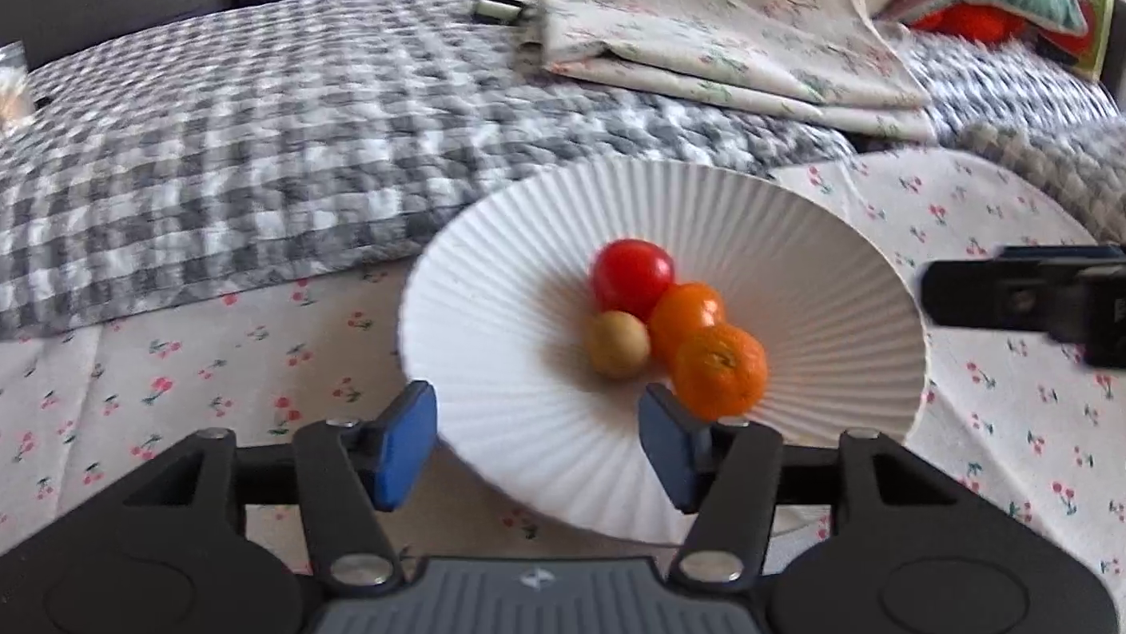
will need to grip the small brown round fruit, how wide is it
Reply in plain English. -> The real width of the small brown round fruit is roughly 2.7 cm.
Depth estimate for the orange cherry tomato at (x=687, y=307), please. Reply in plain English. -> Along the camera's viewing axis, the orange cherry tomato at (x=687, y=307) is 24.4 cm out.
